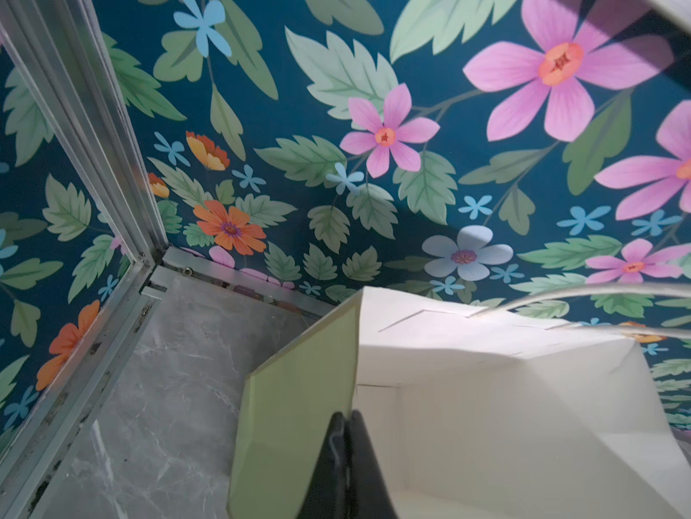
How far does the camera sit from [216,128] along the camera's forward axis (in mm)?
243

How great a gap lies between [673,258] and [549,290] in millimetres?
98

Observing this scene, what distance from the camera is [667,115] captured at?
0.169m

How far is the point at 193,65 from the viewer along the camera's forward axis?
0.206 metres

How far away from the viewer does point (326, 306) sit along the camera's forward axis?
1.443 ft

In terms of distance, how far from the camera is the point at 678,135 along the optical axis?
0.176m

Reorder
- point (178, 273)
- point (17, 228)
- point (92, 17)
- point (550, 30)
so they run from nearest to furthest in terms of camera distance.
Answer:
point (550, 30), point (92, 17), point (17, 228), point (178, 273)

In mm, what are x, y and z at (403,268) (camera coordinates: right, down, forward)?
(67, 11, 342)

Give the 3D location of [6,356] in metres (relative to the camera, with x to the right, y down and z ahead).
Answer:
(-0.310, 0.082, 0.265)

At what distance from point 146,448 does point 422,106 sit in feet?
1.262

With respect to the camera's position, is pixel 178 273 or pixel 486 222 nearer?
pixel 486 222

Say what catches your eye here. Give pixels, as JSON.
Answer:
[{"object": "cord handle", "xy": [623, 289]}]

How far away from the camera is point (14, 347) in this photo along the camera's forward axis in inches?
10.60

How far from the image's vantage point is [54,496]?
0.258 meters

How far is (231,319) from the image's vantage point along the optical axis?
1.223 ft

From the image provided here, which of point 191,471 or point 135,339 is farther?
point 135,339

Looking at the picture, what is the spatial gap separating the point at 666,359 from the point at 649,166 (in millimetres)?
344

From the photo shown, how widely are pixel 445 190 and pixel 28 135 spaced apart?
0.324 m
